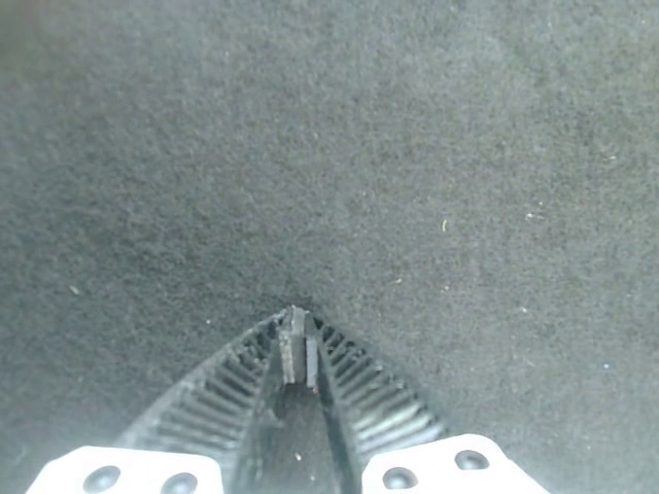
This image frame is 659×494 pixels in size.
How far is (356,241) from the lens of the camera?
0.404 feet

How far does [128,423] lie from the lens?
126mm

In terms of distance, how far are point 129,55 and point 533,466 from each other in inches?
6.13

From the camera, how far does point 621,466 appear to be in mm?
133

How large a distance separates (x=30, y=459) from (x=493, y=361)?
12.8 centimetres

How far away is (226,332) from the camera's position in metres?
0.125

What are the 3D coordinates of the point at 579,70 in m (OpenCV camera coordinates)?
(0.068, -0.045, 0.126)

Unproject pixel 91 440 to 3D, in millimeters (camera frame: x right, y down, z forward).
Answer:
(-62, 54, 126)

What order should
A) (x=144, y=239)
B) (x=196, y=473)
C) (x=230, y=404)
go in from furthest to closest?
(x=144, y=239) → (x=230, y=404) → (x=196, y=473)

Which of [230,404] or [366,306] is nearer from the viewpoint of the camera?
[230,404]

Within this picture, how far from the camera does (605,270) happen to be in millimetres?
129

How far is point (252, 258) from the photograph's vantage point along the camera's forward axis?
0.405ft

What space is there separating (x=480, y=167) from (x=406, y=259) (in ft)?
0.105

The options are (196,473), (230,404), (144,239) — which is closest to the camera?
(196,473)

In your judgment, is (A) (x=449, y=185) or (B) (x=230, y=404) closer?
(B) (x=230, y=404)

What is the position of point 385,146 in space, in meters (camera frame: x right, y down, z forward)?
(0.016, -0.025, 0.124)

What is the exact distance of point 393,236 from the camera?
12.4 centimetres

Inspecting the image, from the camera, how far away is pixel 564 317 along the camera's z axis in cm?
12.9

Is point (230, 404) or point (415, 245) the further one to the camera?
point (415, 245)

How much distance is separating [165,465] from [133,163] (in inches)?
3.04

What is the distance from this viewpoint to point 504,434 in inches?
5.17

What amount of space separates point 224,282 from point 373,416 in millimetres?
56

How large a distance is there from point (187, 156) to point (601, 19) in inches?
4.55
